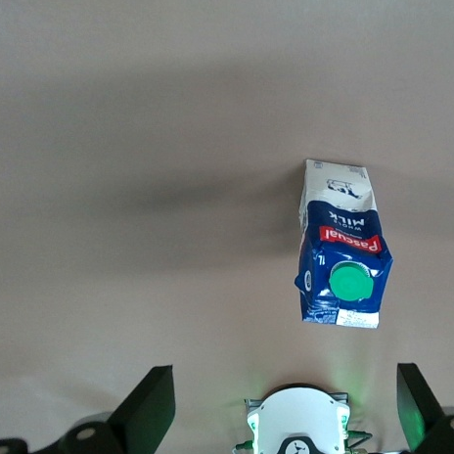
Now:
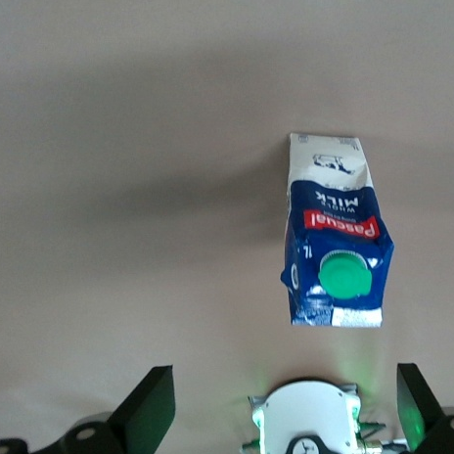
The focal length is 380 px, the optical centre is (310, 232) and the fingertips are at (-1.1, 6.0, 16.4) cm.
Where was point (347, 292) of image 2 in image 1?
[352, 296]
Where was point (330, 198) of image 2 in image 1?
[340, 217]
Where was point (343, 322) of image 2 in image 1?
[346, 322]
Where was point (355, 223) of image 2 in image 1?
[361, 239]
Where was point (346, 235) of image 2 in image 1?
[354, 248]
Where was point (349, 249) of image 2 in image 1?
[356, 260]
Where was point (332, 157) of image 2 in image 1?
[343, 182]
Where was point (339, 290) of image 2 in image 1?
[345, 293]
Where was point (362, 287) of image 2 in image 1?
[364, 292]
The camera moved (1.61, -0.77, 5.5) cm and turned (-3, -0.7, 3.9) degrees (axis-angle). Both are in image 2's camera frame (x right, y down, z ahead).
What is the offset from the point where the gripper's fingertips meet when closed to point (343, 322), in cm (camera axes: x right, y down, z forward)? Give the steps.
Same point in image 1: (346, 322)
Lens distortion: small
With the camera's turn undone = (346, 322) rotated by (3, 0.7, -3.9) degrees = (356, 299)
Parallax in y = 299 − 322 = -23 px
Pixels from centre = 299 − 232 = 67 px
Depth = (focal length × move down − pixels from centre × move ahead) ÷ parallax = (380 × (-0.77) − 67 × 5.5) ÷ (-23) = (-292.6 − 368.5) ÷ (-23) = -661.1 ÷ (-23) = 28.7 cm
Right of the camera = (x − centre x) × depth ÷ focal length = (343 − 310) × 28.7 ÷ 380 = 2.5 cm
Down from the camera = (y − centre y) × depth ÷ focal length = (322 − 232) × 28.7 ÷ 380 = 6.8 cm
Offset = (right, down, depth) − fingertips = (2.5, 6.8, 28.7) − (-1.1, 6.0, 16.4) = (3.6, 0.8, 12.3) cm
Between the fingers? no
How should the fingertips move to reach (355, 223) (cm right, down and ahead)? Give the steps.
Same point in image 1: (361, 239)
Lens distortion: small, but the shift is too small to rely on once the turn is undone
Depth by eye ≈ 28.3 cm
Right of the camera = (x − centre x) × depth ÷ focal length = (355 − 310) × 28.3 ÷ 380 = 3.4 cm
Down from the camera = (y − centre y) × depth ÷ focal length = (223 − 232) × 28.3 ÷ 380 = -0.7 cm
Offset = (right, down, depth) − fingertips = (3.4, -0.7, 28.3) − (-1.1, 6.0, 16.4) = (4.5, -6.7, 11.9) cm
Between the fingers? no
